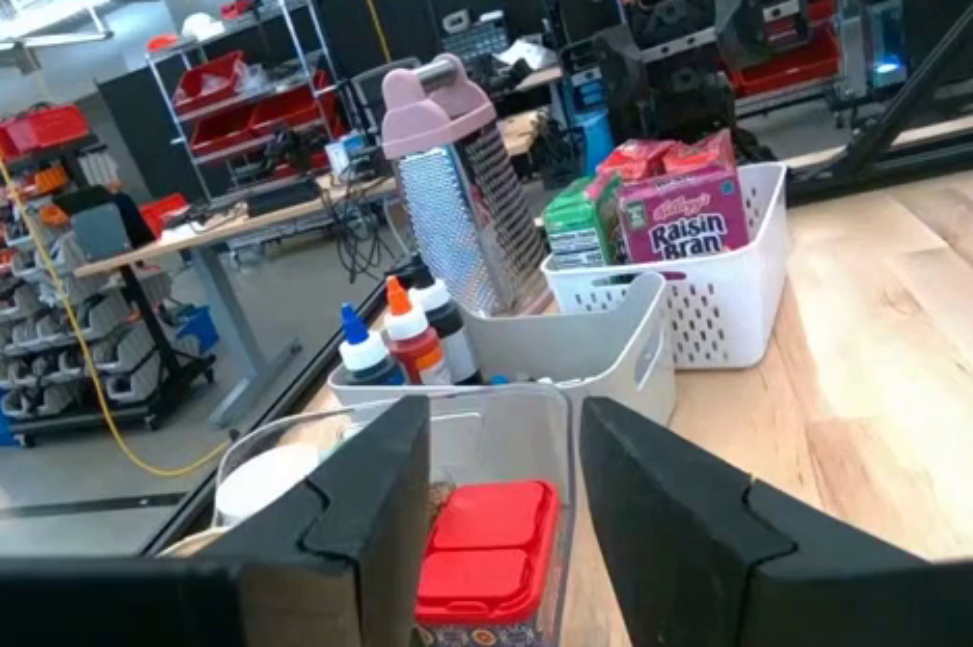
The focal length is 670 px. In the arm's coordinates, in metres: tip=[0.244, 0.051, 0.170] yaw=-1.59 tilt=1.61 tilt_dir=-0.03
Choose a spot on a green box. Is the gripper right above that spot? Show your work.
Green box: at (577, 214)
Where the gripper would land: below the image
Error right in the image: about 0.068 m
Error up in the image: about 0.357 m
Image right, in the arm's axes = (cos(yaw), sin(yaw)) = (cos(-1.59), sin(-1.59)) = (-0.019, -1.000)
Image up, in the arm's axes = (-sin(yaw), cos(yaw)) = (1.000, -0.019)
Move = error right * image right + error up * image up = 0.068 * (-0.019, -1.000) + 0.357 * (1.000, -0.019) = (0.356, -0.075) m
New position = tip + move = (0.244, 0.051) + (0.356, -0.075) = (0.600, -0.024) m
Distance to move = sqrt(0.356^2 + (-0.075)^2) = 0.364 m
Lined up (within 0.02 m)? 0.364 >= 0.02, so no
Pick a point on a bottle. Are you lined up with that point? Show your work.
Bottle: at (411, 339)
Where the gripper would land: below the image
Error right in the image: about -0.061 m
Error up in the image: about 0.323 m
Image right, in the arm's axes = (cos(yaw), sin(yaw)) = (cos(-1.59), sin(-1.59)) = (-0.019, -1.000)
Image up, in the arm's axes = (-sin(yaw), cos(yaw)) = (1.000, -0.019)
Move = error right * image right + error up * image up = -0.061 * (-0.019, -1.000) + 0.323 * (1.000, -0.019) = (0.324, 0.055) m
New position = tip + move = (0.244, 0.051) + (0.324, 0.055) = (0.568, 0.106) m
Distance to move = sqrt(0.324^2 + 0.055^2) = 0.329 m
Lined up (within 0.02 m)? 0.329 >= 0.02, so no
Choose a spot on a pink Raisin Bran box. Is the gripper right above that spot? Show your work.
Pink Raisin Bran box: at (679, 208)
Where the gripper would land: below the image
Error right in the image: about 0.129 m
Error up in the image: about 0.336 m
Image right, in the arm's axes = (cos(yaw), sin(yaw)) = (cos(-1.59), sin(-1.59)) = (-0.019, -1.000)
Image up, in the arm's axes = (-sin(yaw), cos(yaw)) = (1.000, -0.019)
Move = error right * image right + error up * image up = 0.129 * (-0.019, -1.000) + 0.336 * (1.000, -0.019) = (0.334, -0.135) m
New position = tip + move = (0.244, 0.051) + (0.334, -0.135) = (0.578, -0.084) m
Distance to move = sqrt(0.334^2 + (-0.135)^2) = 0.360 m
Lined up (within 0.02 m)? 0.360 >= 0.02, so no
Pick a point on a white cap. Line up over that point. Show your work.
White cap: at (362, 357)
Where the gripper would land: below the image
Error right in the image: about -0.091 m
Error up in the image: about 0.294 m
Image right, in the arm's axes = (cos(yaw), sin(yaw)) = (cos(-1.59), sin(-1.59)) = (-0.019, -1.000)
Image up, in the arm's axes = (-sin(yaw), cos(yaw)) = (1.000, -0.019)
Move = error right * image right + error up * image up = -0.091 * (-0.019, -1.000) + 0.294 * (1.000, -0.019) = (0.296, 0.085) m
New position = tip + move = (0.244, 0.051) + (0.296, 0.085) = (0.540, 0.136) m
Distance to move = sqrt(0.296^2 + 0.085^2) = 0.308 m
Lined up before moving (within 0.02 m)? 0.308 >= 0.02, so no
